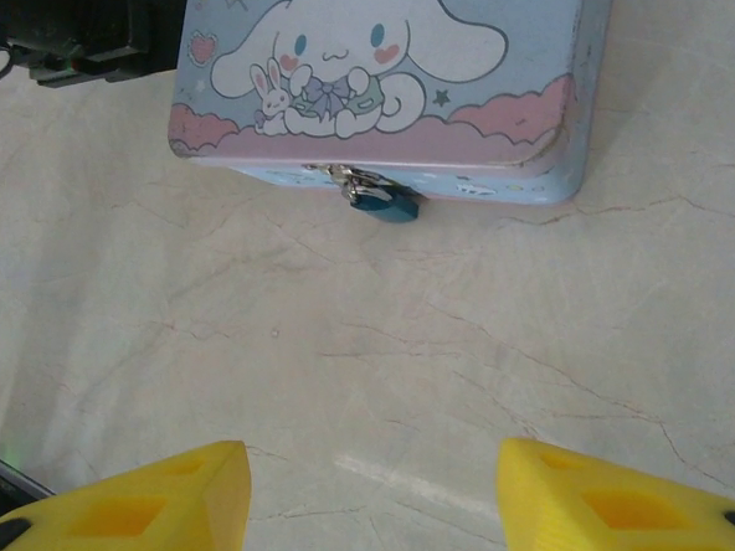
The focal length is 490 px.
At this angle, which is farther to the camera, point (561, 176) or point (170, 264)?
point (170, 264)

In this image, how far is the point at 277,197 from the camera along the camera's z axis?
28.6cm

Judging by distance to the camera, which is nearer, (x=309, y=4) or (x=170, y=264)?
(x=309, y=4)

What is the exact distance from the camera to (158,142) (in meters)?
0.34

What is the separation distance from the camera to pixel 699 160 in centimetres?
18.5

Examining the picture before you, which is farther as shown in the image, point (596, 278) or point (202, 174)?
point (202, 174)

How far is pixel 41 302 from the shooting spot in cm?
40.6

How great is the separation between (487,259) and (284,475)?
162 millimetres

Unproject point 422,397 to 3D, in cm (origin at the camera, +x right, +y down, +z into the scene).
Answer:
(2.6, 5.8, 23.2)

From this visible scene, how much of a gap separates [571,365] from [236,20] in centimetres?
20.3

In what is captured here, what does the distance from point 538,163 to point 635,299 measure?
3.30 inches

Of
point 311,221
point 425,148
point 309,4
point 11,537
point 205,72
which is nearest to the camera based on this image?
point 11,537

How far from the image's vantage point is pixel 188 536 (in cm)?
6.5

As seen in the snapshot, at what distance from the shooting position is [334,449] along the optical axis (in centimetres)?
25.4

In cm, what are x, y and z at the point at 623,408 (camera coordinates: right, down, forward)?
(10.1, 5.3, 19.1)

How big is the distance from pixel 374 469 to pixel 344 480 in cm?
1.9

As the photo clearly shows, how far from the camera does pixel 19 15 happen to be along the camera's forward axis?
0.20 meters

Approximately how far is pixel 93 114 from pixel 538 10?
0.37m

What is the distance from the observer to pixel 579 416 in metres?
0.20

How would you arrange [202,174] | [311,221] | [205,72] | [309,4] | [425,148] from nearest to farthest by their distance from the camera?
[425,148] < [309,4] < [205,72] < [311,221] < [202,174]

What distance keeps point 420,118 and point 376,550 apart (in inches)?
7.99

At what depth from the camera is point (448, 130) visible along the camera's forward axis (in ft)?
0.51

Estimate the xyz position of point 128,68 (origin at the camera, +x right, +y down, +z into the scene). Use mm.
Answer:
(-123, -106, 249)
